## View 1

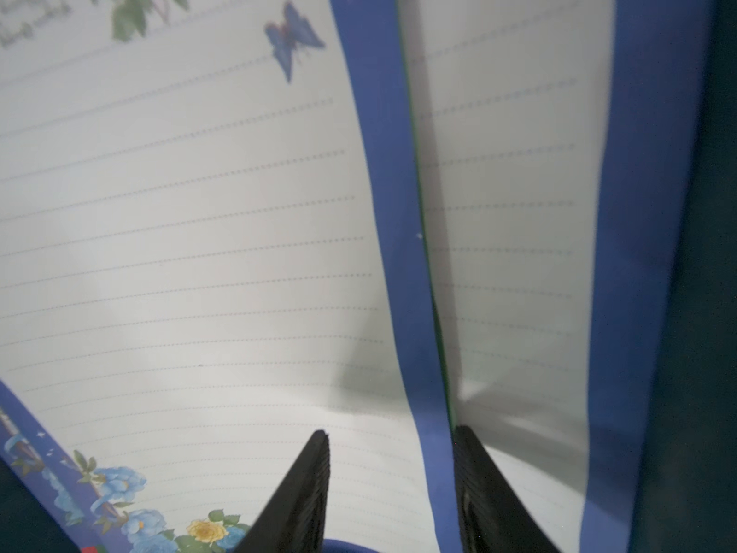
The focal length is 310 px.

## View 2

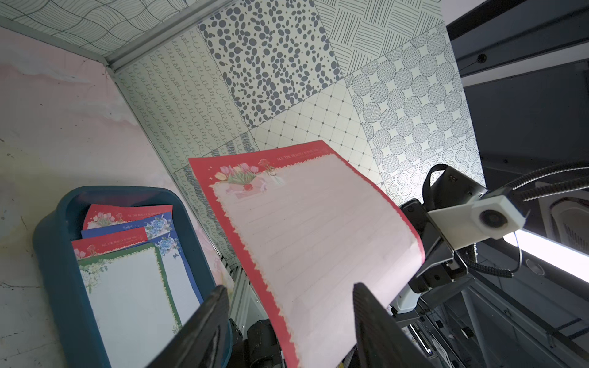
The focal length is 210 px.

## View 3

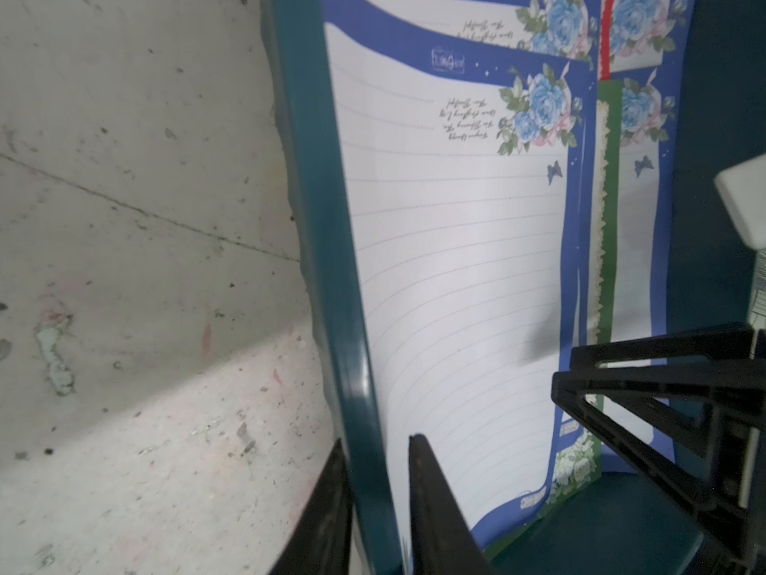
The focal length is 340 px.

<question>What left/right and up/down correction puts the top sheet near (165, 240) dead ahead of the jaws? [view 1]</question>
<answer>6.4 cm to the left and 5.6 cm up in the gripper's frame.</answer>
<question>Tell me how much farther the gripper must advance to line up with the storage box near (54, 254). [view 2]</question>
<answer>11.9 cm forward.</answer>
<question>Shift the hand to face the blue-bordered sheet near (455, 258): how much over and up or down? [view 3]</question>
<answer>Roughly 3.1 cm to the right and 2.4 cm up.</answer>
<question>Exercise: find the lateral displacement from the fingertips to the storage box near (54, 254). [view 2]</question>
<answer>About 28.1 cm to the left.</answer>
